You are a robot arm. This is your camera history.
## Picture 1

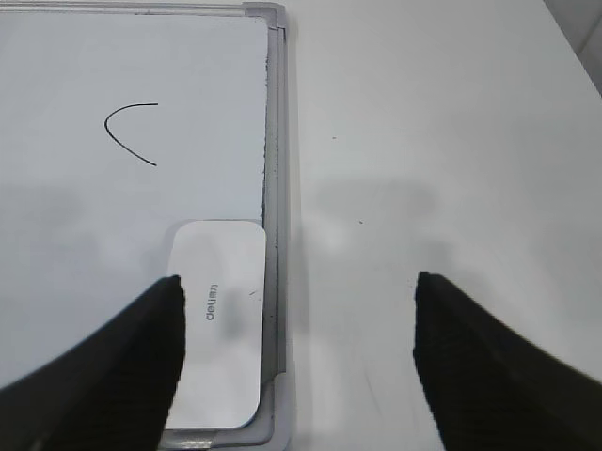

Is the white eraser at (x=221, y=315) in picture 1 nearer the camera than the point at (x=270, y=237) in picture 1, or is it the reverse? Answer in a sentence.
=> Of the white eraser at (x=221, y=315) in picture 1 and the point at (x=270, y=237) in picture 1, the camera is closer to the white eraser at (x=221, y=315) in picture 1.
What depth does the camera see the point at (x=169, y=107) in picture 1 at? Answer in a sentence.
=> The range from the camera to the point at (x=169, y=107) in picture 1 is 43.4 cm.
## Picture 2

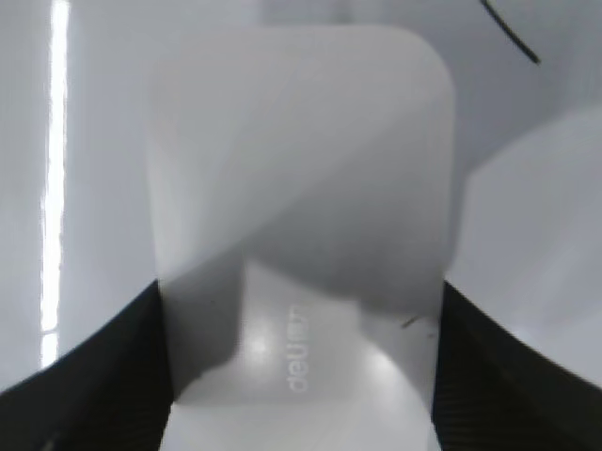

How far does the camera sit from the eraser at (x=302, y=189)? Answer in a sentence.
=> The distance between the lens and the eraser at (x=302, y=189) is 9.4 cm.
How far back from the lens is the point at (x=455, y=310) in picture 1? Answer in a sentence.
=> The photo places the point at (x=455, y=310) in picture 1 at a depth of 9.6 cm.
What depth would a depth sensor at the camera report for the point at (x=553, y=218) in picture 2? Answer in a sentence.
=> The point at (x=553, y=218) in picture 2 sits 17.2 cm from the camera.
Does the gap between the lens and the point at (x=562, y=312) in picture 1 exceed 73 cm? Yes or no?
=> no
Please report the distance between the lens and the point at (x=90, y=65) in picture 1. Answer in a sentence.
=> The z-distance from the camera to the point at (x=90, y=65) in picture 1 is 45.9 cm.
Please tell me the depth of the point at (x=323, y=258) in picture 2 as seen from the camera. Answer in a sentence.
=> The point at (x=323, y=258) in picture 2 is at a depth of 9.7 cm.
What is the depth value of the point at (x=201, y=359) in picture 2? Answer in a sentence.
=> Looking through the camera, the point at (x=201, y=359) in picture 2 is about 10.4 cm away.
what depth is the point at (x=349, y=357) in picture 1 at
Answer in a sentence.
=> Along the camera's viewing axis, the point at (x=349, y=357) in picture 1 is 32.0 cm out.
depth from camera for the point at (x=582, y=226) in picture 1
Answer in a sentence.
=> The camera depth at the point at (x=582, y=226) in picture 1 is 39.5 cm.
